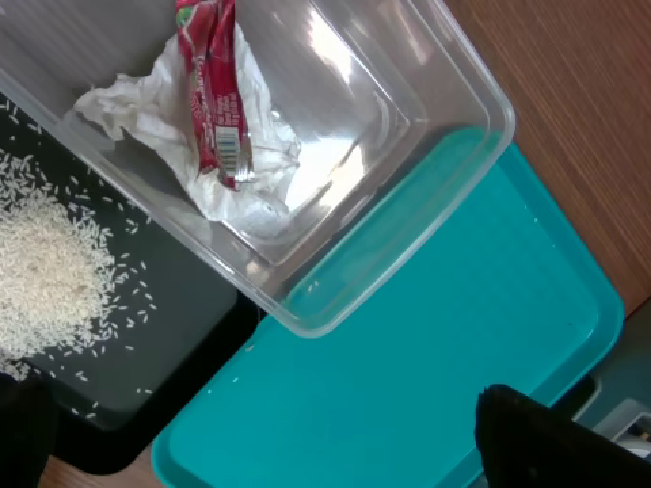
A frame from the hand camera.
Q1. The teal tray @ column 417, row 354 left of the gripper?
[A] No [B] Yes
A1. A

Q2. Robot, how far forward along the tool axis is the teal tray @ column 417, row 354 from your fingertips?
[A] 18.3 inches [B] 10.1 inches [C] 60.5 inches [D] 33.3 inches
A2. B

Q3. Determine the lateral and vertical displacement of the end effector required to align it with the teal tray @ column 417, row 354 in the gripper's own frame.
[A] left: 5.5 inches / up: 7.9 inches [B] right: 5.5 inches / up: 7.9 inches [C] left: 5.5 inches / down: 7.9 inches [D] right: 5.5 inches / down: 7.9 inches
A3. D

